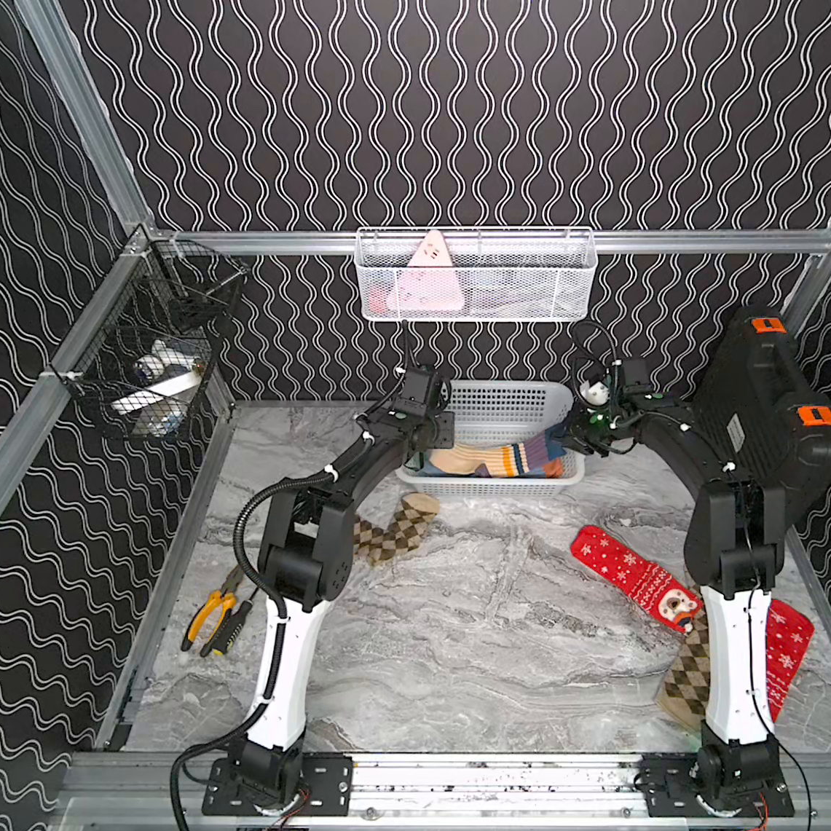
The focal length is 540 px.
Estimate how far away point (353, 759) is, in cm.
78.9
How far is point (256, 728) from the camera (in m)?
0.65
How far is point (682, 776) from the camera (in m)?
0.76
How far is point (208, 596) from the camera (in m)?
0.93
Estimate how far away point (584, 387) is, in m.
1.00
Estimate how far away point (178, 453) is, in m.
1.08
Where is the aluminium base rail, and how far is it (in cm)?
(413, 785), 77.2 cm
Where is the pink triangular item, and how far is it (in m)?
(430, 282), 0.878 m
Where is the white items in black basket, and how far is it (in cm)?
(160, 401), 74.4 cm
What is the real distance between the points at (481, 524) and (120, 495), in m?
0.62
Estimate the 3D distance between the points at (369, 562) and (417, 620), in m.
0.14
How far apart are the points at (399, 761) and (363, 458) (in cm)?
45.5
